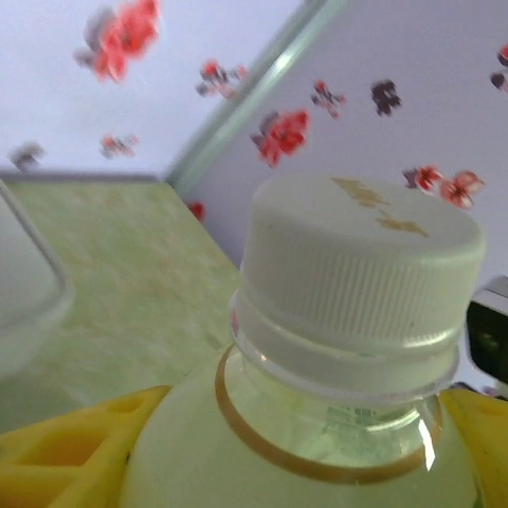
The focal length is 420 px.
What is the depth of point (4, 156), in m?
0.508
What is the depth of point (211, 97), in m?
0.715
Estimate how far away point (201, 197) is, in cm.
84.1
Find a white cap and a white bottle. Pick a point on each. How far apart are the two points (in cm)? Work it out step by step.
White cap: pixel (360, 269), depth ≈ 5.7 cm
White bottle: pixel (318, 412), depth ≈ 6.5 cm
Difference across the image ≈ 2.3 cm
Depth difference = 6.5 − 5.7 = 0.8 cm
Distance = √(difference across the image² + depth difference²) = √(2.3² + 0.8²) = 2.4 cm
